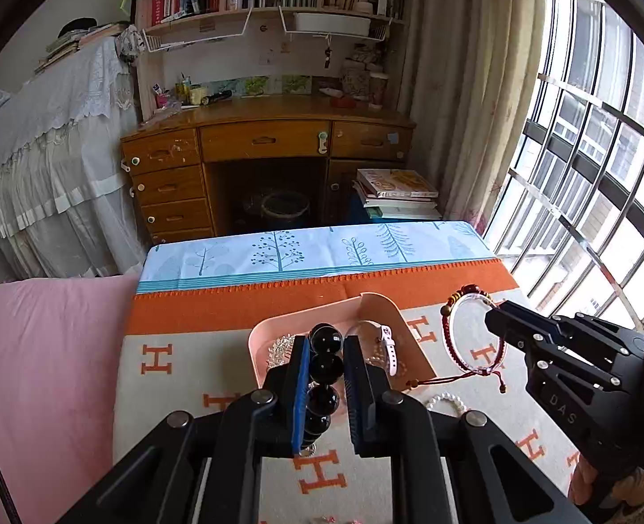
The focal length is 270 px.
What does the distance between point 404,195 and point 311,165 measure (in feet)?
1.896

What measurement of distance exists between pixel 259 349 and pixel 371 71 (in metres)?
1.344

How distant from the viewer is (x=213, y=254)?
0.429 m

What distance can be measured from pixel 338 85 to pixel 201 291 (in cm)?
133.7

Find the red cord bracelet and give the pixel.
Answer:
[470, 335]

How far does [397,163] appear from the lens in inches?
41.59

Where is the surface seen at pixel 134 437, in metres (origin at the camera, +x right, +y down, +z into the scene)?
(-0.213, 0.195, 0.207)

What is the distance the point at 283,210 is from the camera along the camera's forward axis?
1273 millimetres

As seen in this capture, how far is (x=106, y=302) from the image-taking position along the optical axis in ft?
1.539

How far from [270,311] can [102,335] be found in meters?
0.397

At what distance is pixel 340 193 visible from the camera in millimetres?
1123

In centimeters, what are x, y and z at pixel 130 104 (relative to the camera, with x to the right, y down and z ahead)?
(-85.7, -72.8, 85.7)

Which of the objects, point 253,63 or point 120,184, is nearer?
point 120,184

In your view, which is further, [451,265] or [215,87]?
[215,87]

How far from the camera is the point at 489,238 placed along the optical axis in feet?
3.214

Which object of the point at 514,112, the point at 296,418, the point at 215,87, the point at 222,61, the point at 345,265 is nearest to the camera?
the point at 296,418

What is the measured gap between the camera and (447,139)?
0.828m

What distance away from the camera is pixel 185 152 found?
0.886 m
